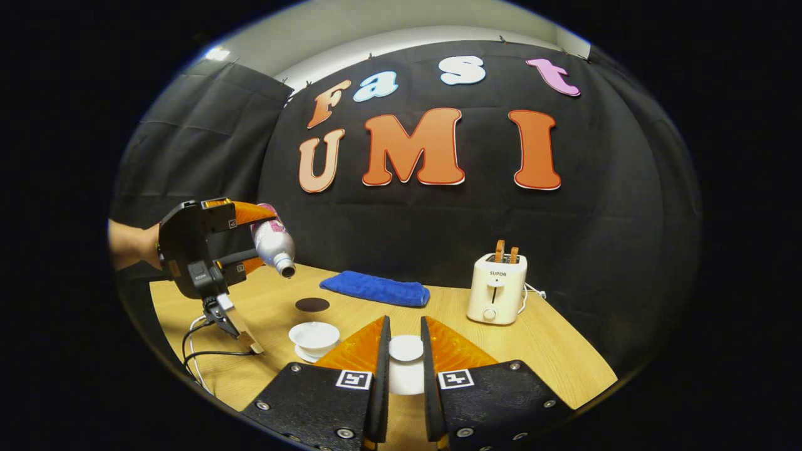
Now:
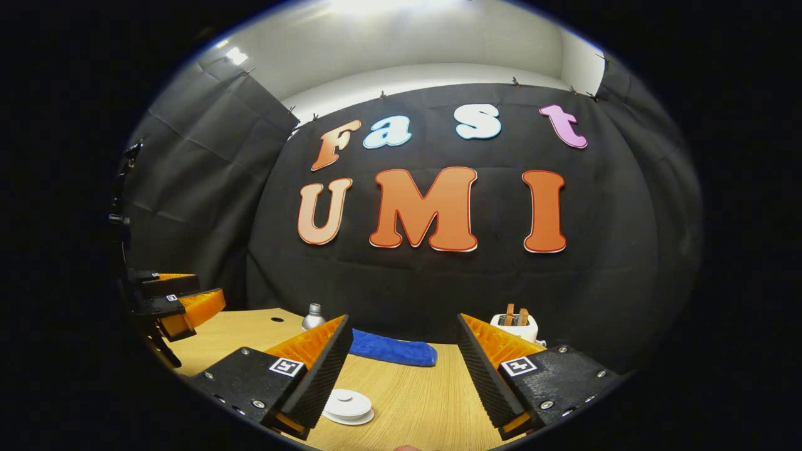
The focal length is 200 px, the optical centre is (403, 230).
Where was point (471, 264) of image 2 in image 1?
[460, 197]
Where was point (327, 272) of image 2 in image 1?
[327, 218]
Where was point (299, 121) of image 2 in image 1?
[293, 90]
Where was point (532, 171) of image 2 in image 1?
[519, 111]
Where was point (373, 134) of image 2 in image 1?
[362, 89]
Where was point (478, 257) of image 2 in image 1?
[467, 191]
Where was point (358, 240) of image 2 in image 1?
[353, 182]
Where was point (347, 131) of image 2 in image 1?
[338, 90]
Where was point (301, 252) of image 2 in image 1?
[303, 201]
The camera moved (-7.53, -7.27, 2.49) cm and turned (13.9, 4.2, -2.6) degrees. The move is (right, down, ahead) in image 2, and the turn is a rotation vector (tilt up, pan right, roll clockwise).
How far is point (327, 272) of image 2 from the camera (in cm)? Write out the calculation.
Match in image 1: (327, 218)
Lens distortion: too large to triangulate
Depth ~ 71.9 cm
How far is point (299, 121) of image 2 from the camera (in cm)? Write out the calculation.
Match in image 1: (293, 90)
Lens distortion: too large to triangulate
Depth ~ 118.9 cm
